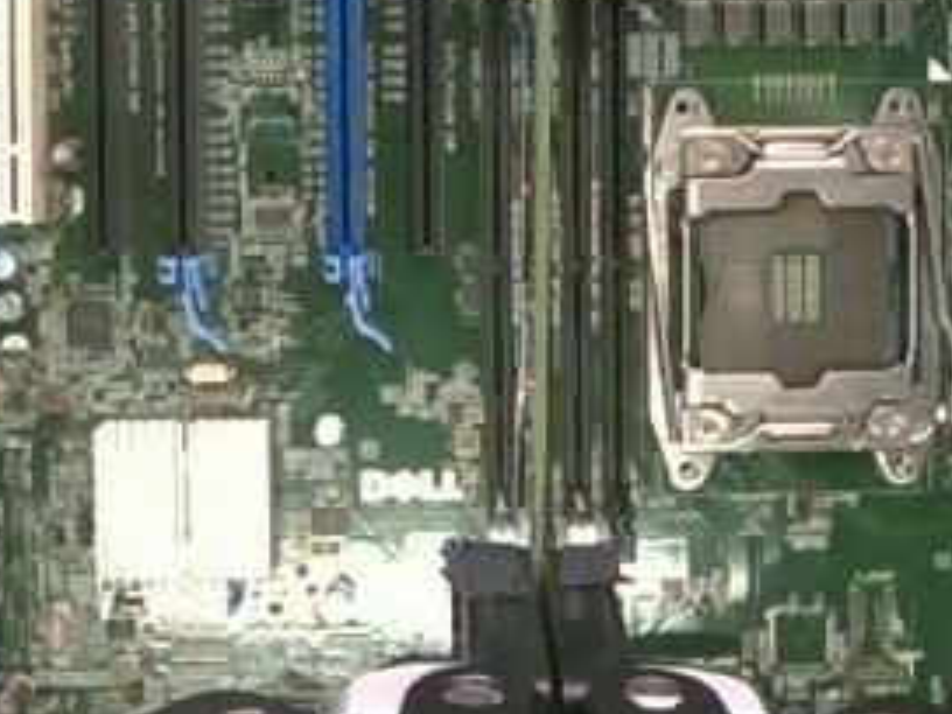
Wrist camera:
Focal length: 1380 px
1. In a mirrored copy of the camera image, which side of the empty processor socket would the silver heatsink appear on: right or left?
right
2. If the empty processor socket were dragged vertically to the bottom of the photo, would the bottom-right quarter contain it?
yes
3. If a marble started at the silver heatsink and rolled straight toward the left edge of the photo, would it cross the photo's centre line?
no
